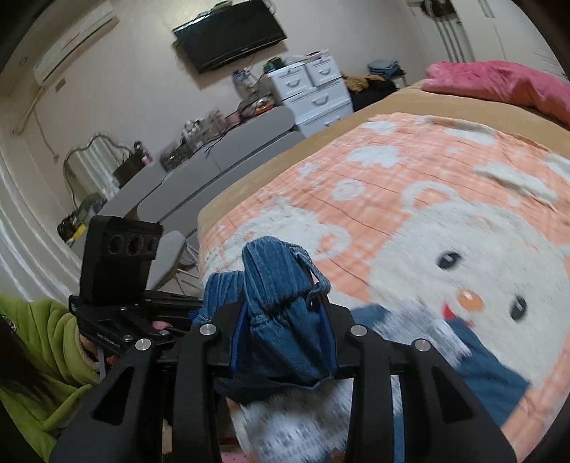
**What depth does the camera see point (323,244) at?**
32.8 cm.

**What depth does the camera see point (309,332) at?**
10.5 cm.

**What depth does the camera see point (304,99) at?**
129.8 cm.

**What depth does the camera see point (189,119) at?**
136.6 cm.

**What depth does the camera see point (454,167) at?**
29.3 cm.

